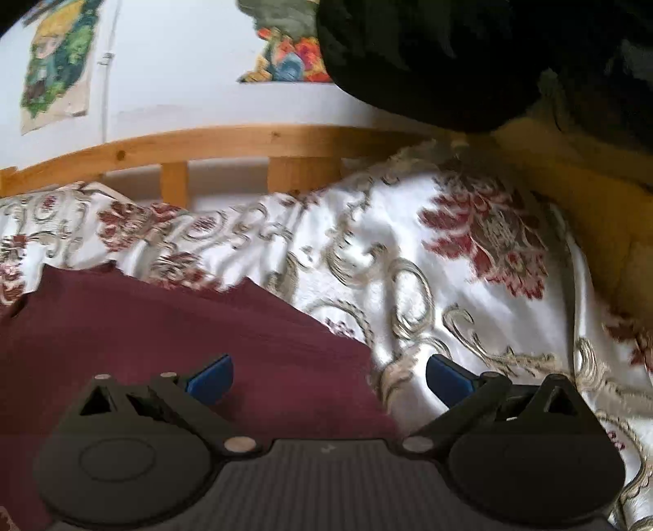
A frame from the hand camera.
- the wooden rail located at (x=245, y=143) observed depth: 16.7in
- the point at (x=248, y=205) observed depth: 17.2in
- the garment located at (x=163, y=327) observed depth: 8.8in
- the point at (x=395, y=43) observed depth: 7.6in
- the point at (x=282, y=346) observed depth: 8.2in
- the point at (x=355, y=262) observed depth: 11.4in
